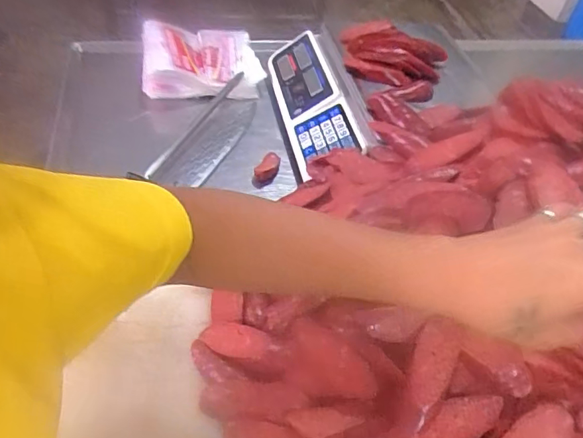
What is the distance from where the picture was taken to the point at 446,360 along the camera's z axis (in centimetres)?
41.7

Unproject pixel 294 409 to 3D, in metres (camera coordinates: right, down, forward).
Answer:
(0.003, 0.166, 0.447)

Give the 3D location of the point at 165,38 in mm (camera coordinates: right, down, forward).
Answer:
(-200, -285, 809)

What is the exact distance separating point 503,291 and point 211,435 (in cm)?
28.5

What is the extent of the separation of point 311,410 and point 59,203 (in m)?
0.286

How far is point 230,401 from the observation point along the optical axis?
45.9cm

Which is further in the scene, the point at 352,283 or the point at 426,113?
the point at 426,113

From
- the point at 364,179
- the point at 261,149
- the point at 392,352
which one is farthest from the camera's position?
the point at 261,149

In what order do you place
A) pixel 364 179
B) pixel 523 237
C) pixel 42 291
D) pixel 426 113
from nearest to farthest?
pixel 42 291 → pixel 523 237 → pixel 364 179 → pixel 426 113

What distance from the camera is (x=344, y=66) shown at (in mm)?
772

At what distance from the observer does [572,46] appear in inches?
45.84

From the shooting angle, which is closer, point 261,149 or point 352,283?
point 352,283

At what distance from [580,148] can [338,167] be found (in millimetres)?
264

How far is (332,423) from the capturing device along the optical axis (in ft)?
1.413

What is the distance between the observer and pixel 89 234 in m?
0.264

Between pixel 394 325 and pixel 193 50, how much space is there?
0.605 m

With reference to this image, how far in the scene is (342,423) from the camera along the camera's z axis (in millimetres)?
429

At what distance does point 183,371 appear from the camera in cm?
48.7

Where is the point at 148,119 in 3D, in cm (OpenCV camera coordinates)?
(-23.3, -16.1, 83.1)

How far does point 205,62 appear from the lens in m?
0.830

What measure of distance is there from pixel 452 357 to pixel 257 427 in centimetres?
17.7

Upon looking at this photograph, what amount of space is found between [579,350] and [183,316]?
362 millimetres

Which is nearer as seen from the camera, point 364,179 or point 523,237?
point 523,237
